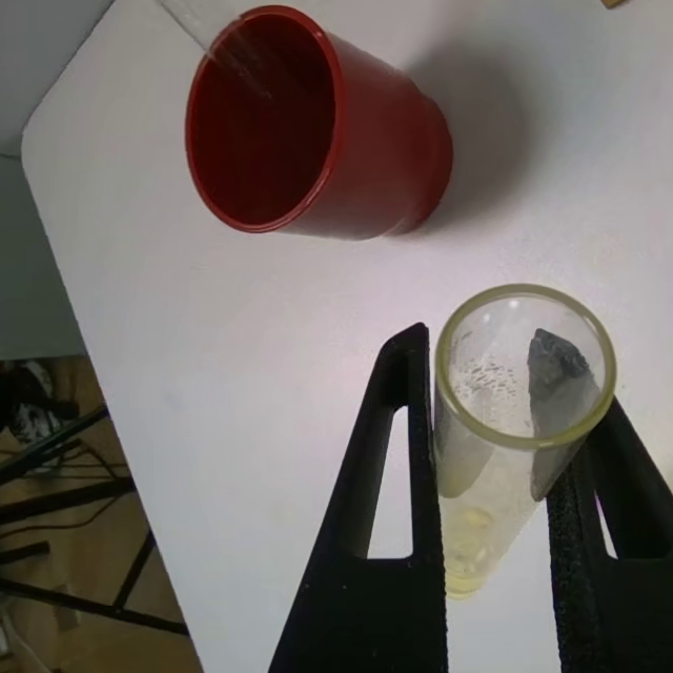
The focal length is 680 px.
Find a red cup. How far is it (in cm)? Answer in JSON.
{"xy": [329, 166], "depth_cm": 23.8}
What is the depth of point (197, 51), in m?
0.401
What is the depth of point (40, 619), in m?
2.087
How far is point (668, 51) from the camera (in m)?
0.263
